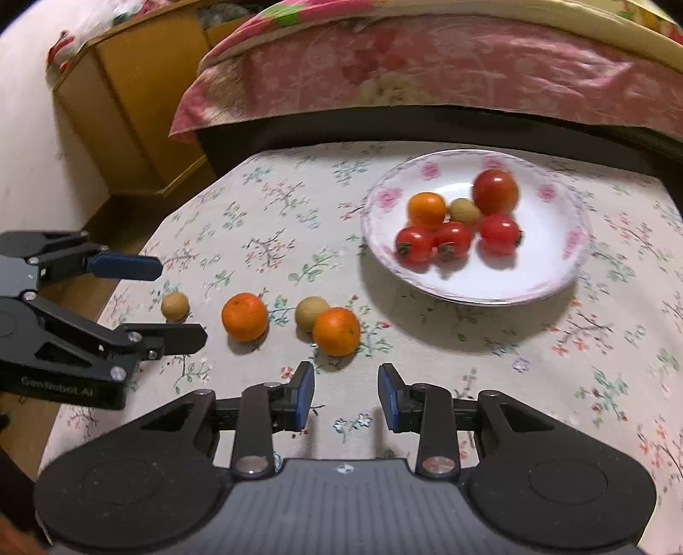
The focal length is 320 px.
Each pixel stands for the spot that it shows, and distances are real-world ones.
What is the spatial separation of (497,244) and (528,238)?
0.133 ft

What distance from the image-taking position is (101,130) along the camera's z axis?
643mm

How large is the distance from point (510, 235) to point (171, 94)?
909 mm

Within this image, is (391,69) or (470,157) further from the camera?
(391,69)

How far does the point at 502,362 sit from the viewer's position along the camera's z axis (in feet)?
0.589

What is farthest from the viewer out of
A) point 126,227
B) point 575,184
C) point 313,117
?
point 126,227

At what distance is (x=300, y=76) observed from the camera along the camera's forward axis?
341 mm

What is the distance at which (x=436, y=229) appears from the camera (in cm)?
22.1

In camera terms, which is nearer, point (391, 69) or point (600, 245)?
point (600, 245)

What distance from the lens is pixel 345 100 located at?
0.338m

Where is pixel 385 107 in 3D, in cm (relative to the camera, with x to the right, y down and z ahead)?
(4.9, -22.5, 33.0)

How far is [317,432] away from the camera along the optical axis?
0.600ft

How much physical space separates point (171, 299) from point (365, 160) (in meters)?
0.261

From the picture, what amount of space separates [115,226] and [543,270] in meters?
1.318

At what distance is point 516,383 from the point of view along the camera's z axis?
17.0cm

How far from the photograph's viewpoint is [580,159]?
264mm

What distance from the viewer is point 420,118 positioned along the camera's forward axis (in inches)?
12.77

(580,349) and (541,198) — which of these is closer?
(580,349)

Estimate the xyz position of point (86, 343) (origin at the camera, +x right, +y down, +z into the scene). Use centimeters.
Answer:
(-11.9, 2.2, 11.0)

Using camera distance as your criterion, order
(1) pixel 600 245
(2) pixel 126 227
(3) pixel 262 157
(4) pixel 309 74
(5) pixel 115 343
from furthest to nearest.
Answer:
(2) pixel 126 227
(3) pixel 262 157
(4) pixel 309 74
(1) pixel 600 245
(5) pixel 115 343

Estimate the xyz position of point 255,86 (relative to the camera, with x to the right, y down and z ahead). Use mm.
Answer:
(-130, -304, 375)

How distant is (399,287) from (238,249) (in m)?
0.167

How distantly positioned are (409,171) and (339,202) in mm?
78
